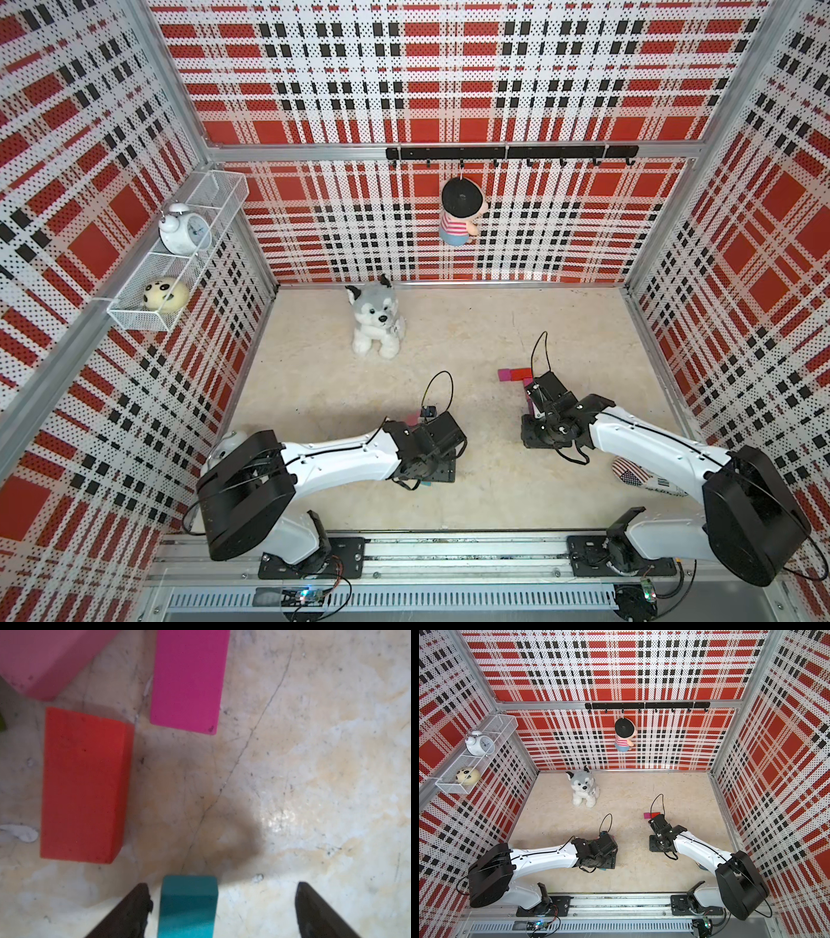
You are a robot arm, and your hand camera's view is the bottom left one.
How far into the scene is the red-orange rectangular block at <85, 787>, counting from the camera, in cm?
8.6 cm
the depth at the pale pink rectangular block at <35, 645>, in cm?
7.5 cm
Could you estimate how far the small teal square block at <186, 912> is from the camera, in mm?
103 mm
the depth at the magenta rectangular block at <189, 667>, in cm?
8.1 cm
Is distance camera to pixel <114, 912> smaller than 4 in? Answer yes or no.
Yes
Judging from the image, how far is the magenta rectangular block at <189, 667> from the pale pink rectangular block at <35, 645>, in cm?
5.4 cm
